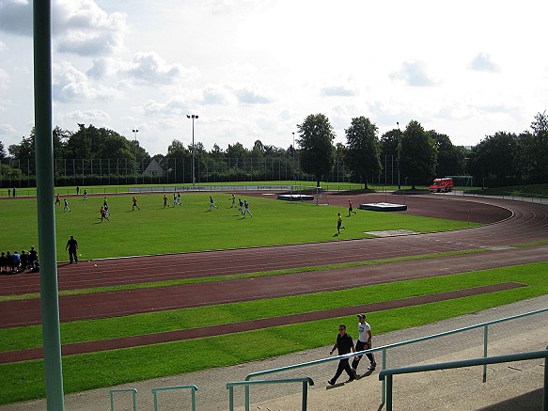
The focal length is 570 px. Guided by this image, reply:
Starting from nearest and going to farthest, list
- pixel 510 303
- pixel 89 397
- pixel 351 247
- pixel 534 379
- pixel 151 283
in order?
pixel 534 379
pixel 89 397
pixel 510 303
pixel 151 283
pixel 351 247

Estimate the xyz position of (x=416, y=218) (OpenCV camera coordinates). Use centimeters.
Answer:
(1325, 122, 5277)

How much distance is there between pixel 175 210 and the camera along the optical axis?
59.8 metres

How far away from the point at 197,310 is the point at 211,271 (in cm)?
756

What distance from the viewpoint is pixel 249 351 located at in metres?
15.8

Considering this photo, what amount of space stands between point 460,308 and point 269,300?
6918mm

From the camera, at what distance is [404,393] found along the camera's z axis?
21.1 feet

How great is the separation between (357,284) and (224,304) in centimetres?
648

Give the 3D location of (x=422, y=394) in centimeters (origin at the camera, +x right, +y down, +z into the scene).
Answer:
(162, 206, 622)

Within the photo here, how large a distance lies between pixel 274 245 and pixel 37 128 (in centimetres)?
3110

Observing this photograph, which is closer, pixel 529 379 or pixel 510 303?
pixel 529 379

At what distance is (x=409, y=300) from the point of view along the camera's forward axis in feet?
70.5

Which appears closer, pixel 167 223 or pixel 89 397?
pixel 89 397

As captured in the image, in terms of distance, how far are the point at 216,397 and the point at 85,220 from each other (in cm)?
3961

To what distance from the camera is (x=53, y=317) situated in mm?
5350

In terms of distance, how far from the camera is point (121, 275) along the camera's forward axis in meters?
26.6

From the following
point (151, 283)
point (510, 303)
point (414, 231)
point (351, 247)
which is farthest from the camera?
point (414, 231)

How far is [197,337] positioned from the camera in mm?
17171

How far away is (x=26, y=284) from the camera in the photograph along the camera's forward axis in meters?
24.6

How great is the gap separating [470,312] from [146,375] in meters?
11.3

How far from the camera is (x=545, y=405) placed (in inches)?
159

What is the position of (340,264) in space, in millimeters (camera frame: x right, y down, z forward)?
(3441, 3055, 29344)

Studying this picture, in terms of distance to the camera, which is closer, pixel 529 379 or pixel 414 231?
pixel 529 379
